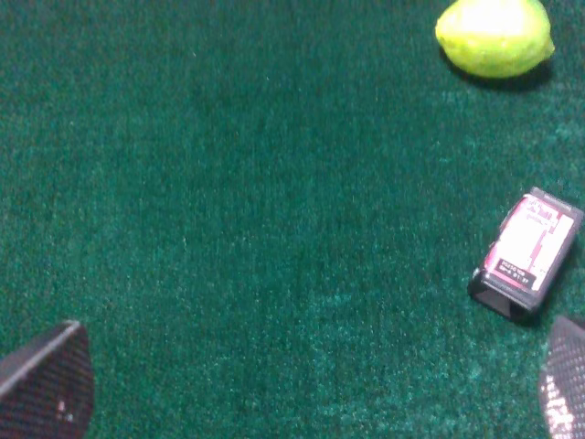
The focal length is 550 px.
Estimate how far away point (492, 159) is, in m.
0.430
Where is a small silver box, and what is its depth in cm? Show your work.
Location: (526, 253)
Edges: (495, 311), (554, 197)
Size in pixels = √((554 - 495)² + (311 - 197)²) = 128 px
Actual size ≈ 8.5 cm
Depth = focal length · actual size / size in pixels = 550 · 8.5 / 128 = 36.5 cm
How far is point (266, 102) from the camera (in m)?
0.440
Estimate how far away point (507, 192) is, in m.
0.421
